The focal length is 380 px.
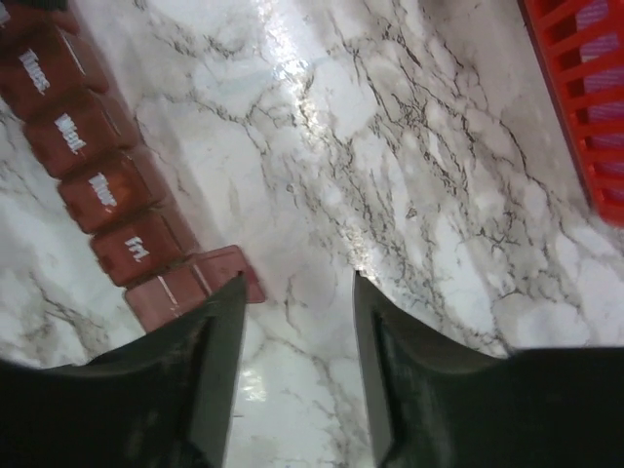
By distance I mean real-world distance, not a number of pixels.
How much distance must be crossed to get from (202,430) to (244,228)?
13.5 cm

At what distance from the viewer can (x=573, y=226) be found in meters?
0.22

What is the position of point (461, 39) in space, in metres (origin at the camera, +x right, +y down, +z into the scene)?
(0.081, -0.108, 0.208)

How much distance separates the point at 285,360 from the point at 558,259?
0.17m

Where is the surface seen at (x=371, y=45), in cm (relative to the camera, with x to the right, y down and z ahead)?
(3.1, -10.4, 20.7)

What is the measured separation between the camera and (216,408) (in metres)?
0.10

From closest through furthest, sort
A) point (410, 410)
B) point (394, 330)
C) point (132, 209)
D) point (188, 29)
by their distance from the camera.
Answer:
point (410, 410) → point (394, 330) → point (132, 209) → point (188, 29)

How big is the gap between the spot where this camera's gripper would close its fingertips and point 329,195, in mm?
79

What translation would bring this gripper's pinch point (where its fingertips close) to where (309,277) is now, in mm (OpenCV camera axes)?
(3, 4, 70)

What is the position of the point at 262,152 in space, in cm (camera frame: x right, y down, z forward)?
(-2.9, -4.6, 21.1)

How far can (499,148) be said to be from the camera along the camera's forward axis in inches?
8.48

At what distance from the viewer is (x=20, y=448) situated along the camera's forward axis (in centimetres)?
4.1

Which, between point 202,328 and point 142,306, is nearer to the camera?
point 202,328

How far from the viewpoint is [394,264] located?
0.22 meters

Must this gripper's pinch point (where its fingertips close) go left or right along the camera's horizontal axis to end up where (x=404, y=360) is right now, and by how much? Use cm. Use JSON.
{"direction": "right", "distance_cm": 2.3}

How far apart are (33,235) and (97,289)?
0.05m

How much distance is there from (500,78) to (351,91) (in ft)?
0.28

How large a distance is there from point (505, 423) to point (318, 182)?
0.18m

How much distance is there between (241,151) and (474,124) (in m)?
0.13

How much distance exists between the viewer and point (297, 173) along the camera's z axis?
0.21 m

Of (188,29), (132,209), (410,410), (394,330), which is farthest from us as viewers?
(188,29)

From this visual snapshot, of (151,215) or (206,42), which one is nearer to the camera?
(151,215)

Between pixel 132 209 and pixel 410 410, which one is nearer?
pixel 410 410

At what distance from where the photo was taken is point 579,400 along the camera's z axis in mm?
31

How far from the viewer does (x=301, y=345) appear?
0.22 metres

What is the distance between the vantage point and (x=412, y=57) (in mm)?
208

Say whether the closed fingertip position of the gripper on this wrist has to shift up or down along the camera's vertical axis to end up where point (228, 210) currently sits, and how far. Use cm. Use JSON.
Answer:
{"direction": "up", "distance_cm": 3.4}
